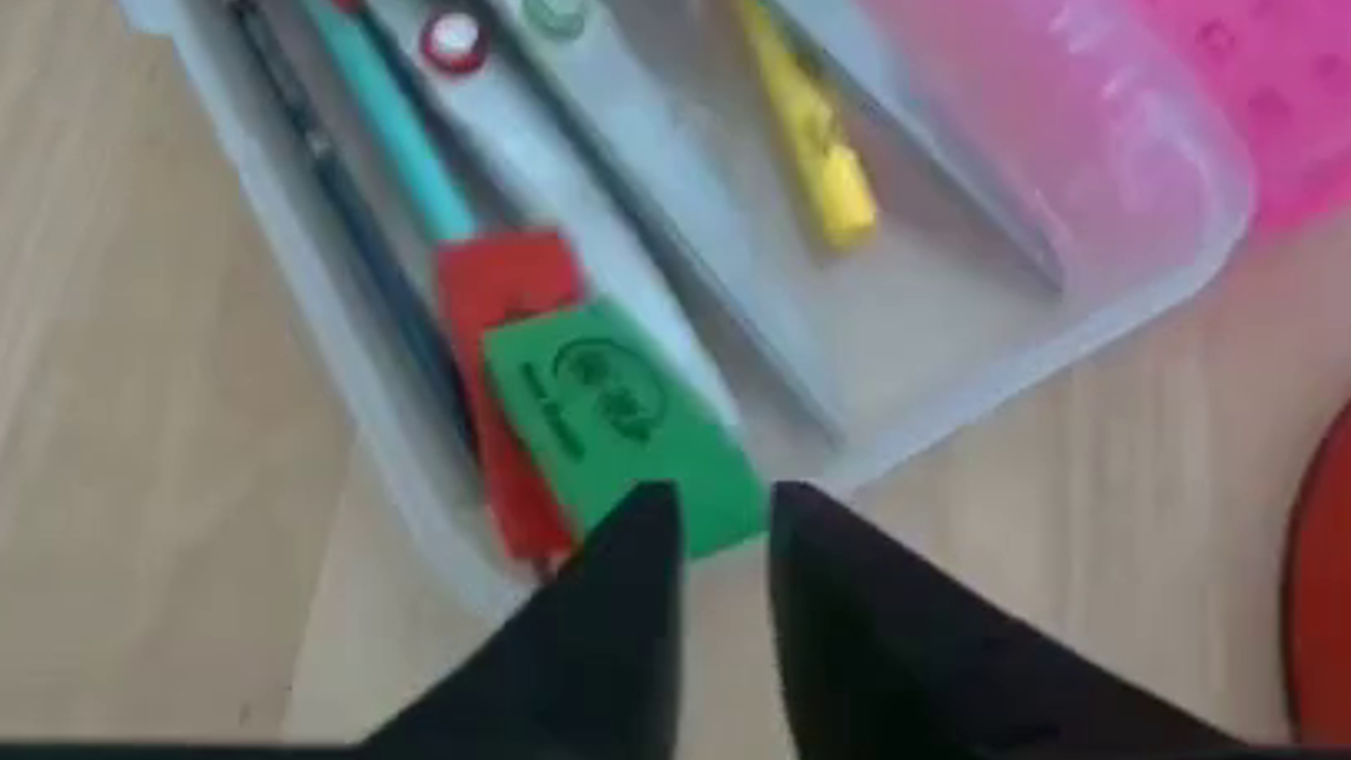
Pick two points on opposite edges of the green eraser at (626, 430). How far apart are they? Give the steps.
Actual size ≈ 2.1 cm
Edges: (549, 482), (685, 392)
Size in the image = √((685 - 549)² + (482 - 392)²) = 163 px
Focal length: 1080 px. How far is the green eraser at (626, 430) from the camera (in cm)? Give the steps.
Depth = focal length · actual size / size in the image = 1080 · 2.1 / 163 = 13.9 cm
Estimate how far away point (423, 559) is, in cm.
15.4
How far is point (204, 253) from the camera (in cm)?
16.6
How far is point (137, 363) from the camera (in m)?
0.158
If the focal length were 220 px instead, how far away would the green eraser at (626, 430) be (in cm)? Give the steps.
Depth = focal length · actual size / size in the image = 220 · 2.1 / 163 = 2.8 cm
